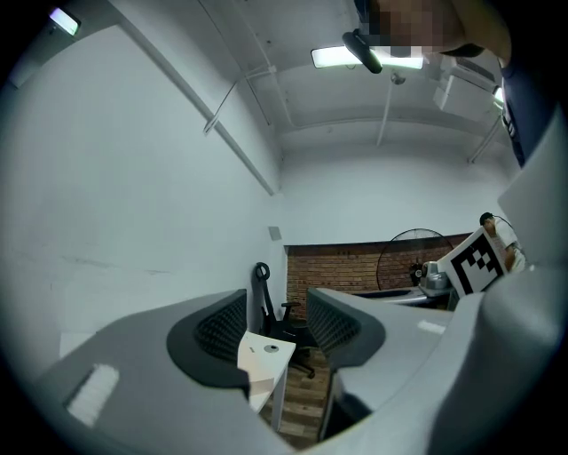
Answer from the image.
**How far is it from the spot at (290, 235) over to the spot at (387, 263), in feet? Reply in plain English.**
About 4.3 feet apart.

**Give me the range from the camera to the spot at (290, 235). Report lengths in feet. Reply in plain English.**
Looks like 6.1 feet.

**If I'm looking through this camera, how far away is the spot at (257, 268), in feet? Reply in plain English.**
That's 4.4 feet.

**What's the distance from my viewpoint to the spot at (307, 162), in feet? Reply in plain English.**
I'd say 7.0 feet.

